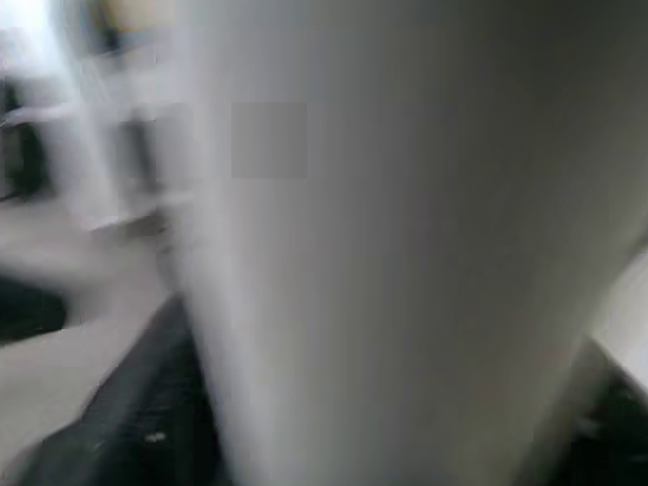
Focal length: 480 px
[request] Given the spot at pixel 163,332 and the spot at pixel 272,79, return the one closer to the camera.
1. the spot at pixel 163,332 2. the spot at pixel 272,79
[reply] 2.
[request] Quick one: depth of the leg seen at 379,235?
1. 2 cm 2. 5 cm 3. 1 cm
[reply] 2.
[request] Could you tell me how far apart the spot at pixel 615,86 and the spot at pixel 272,79 really are?
1. 3 cm 2. 6 cm 3. 11 cm
[reply] 1.
[request] camera distance: the spot at pixel 615,86 less than the spot at pixel 208,378?
1. Yes 2. No
[reply] 1.
